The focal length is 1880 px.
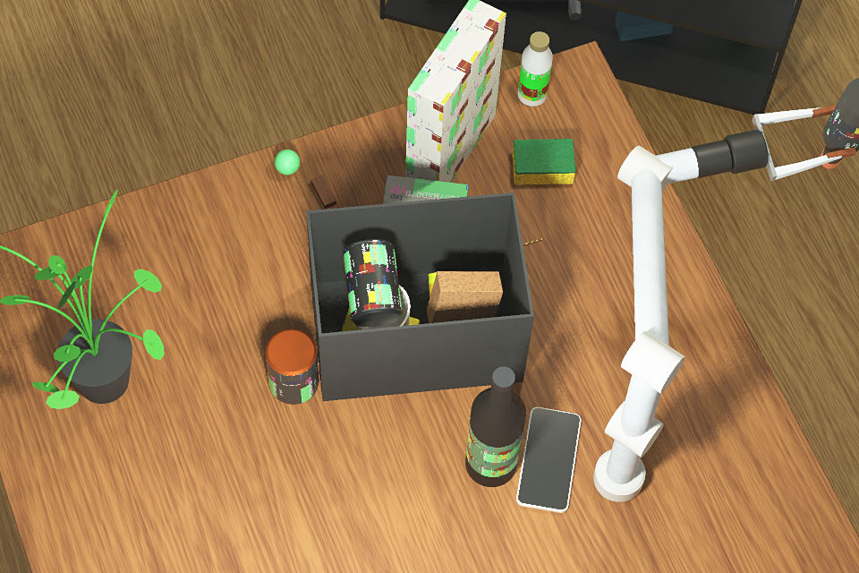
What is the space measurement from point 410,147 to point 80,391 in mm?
611

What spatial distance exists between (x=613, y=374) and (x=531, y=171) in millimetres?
351

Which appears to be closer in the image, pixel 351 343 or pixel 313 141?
pixel 351 343

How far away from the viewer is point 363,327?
274.6cm

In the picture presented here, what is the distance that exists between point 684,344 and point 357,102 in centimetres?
137.3

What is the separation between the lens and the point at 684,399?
2.796m

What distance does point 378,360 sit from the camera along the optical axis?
8.776ft

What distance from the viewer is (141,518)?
8.818 ft

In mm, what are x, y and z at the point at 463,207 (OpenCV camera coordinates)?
(50, -114, 2710)

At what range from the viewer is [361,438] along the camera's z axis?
2.754m

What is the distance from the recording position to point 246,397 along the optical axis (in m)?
2.779

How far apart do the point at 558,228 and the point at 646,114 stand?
1153 millimetres

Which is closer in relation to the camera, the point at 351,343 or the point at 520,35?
the point at 351,343

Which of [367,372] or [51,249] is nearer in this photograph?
[367,372]

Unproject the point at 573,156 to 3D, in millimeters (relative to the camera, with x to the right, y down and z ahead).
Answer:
(225, -204, 2940)

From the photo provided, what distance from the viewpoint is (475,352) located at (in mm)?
2689

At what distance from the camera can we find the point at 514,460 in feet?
8.746
